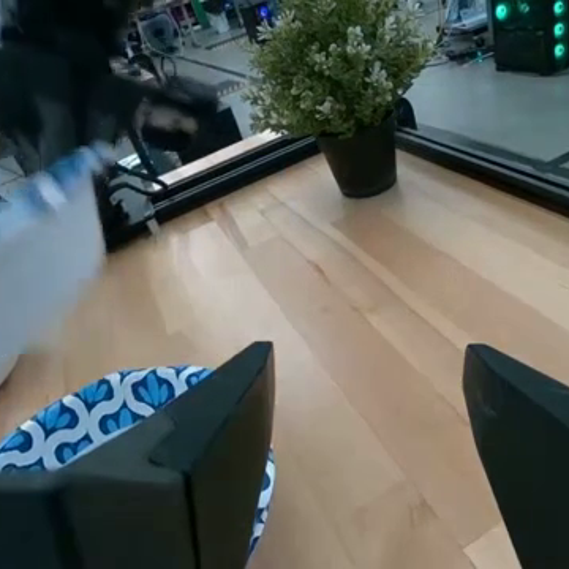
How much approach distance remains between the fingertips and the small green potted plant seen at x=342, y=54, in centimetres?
38.8 cm
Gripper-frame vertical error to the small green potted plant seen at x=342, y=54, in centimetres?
up: 8.8 cm
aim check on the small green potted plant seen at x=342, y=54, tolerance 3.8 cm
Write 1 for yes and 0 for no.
0
